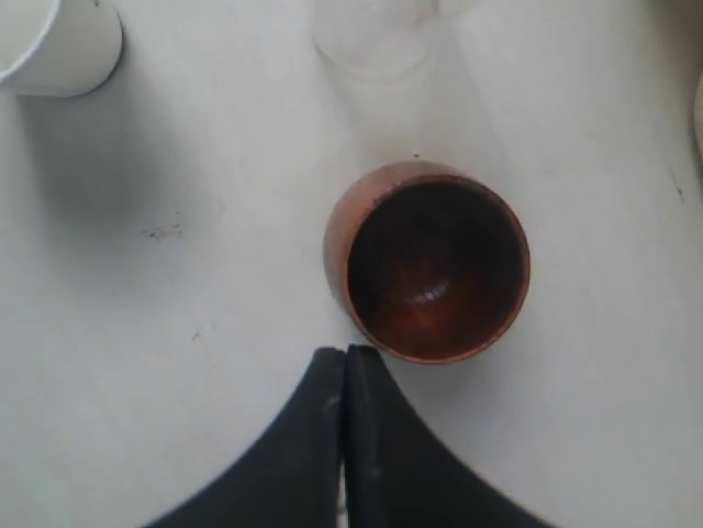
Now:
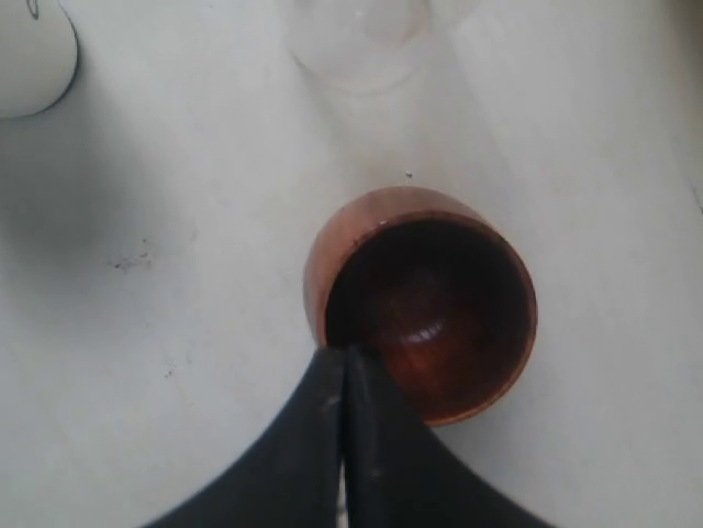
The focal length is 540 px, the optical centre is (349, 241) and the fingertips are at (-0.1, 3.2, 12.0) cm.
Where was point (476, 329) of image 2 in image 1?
[475, 288]
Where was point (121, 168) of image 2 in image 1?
[157, 147]
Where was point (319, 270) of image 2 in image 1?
[340, 230]
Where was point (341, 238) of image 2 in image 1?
[360, 199]
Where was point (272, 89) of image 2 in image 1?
[295, 76]
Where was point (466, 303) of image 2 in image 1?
[466, 267]
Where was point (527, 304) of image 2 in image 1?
[521, 255]
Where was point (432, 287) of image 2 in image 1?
[438, 249]
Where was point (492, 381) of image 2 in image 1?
[488, 326]
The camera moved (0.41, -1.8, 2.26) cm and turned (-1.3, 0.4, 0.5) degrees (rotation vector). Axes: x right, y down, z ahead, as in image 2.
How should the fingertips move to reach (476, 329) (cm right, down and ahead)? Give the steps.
In image 1: (475, 288)
Lens distortion: small
Without the rotation = (475, 288) rotated by (1.3, -0.4, -0.5) degrees = (471, 275)
Parallax in y = 275 − 329 = -54 px
Pixels from centre = 275 − 241 = 34 px
Depth = (focal length × move down − pixels from centre × move ahead) ÷ parallax = (540 × (-1.8) − 34 × 2.26) ÷ (-54) = (-972 − 76.84) ÷ (-54) = -1048.84 ÷ (-54) = 19.4 cm
Right of the camera = (x − centre x) × depth ÷ focal length = (476 − 349) × 19.4 ÷ 540 = 4.6 cm
Down from the camera = (y − centre y) × depth ÷ focal length = (329 − 241) × 19.4 ÷ 540 = 3.2 cm
Offset = (right, down, depth) − fingertips = (4.6, 3.2, 19.4) − (-0.1, 3.2, 12.0) = (4.7, 0.0, 7.4) cm
Is that point where the fingertips would close? no
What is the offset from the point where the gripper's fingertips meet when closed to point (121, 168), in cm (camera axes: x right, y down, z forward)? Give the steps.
In image 1: (157, 147)
Lens distortion: small
Without the rotation = (157, 147) rotated by (1.3, -0.4, -0.5) degrees = (151, 136)
Parallax in y = 136 − 168 = -32 px
Pixels from centre = 136 − 241 = -105 px
Depth = (focal length × move down − pixels from centre × move ahead) ÷ parallax = (540 × (-1.8) − (-105) × 2.26) ÷ (-32) = (-972 − (-237.3)) ÷ (-32) = -734.7 ÷ (-32) = 23.0 cm
Right of the camera ≈ -9.6 cm
Down from the camera ≈ -3.0 cm
Offset = (right, down, depth) − fingertips = (-9.6, -3.0, 23.0) − (-0.1, 3.2, 12.0) = (-9.5, -6.2, 11.0) cm
Is that point where the fingertips would close? no
